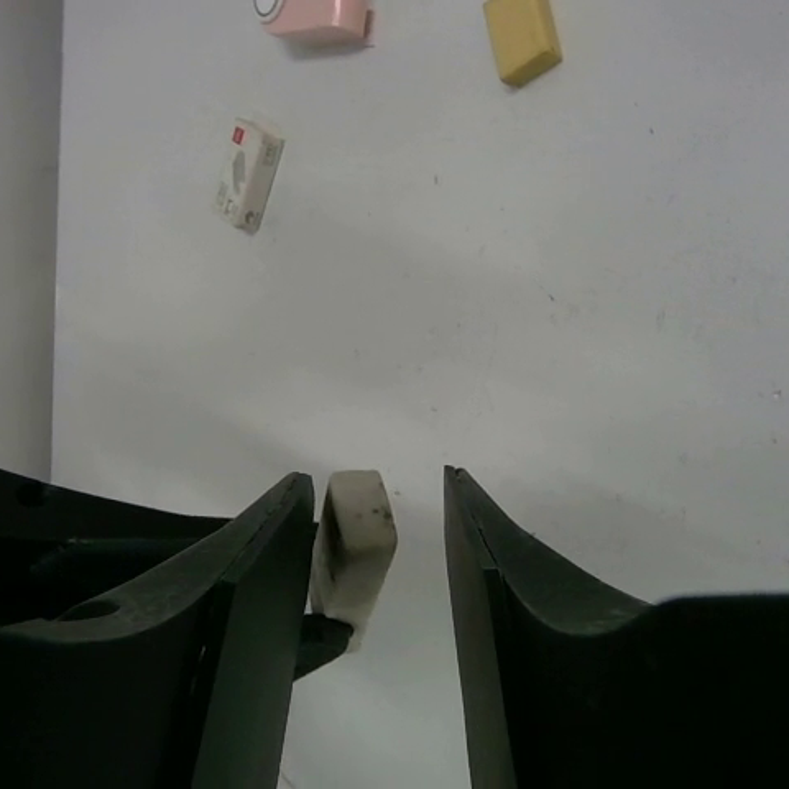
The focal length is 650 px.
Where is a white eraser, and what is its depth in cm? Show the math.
Location: (257, 148)
Edge pixels: (232, 223), (261, 126)
Size in the image = sqrt((261 - 232)^2 + (223 - 126)^2) = 101 px
True size ≈ 5.6 cm
Distance = focal length * true size / size in the image = 650 * 5.6 / 101 = 36.0 cm
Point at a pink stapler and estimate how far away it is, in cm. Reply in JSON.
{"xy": [308, 32], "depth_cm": 30.8}
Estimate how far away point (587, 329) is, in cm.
24.3
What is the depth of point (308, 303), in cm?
35.4
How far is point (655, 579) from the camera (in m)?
0.232
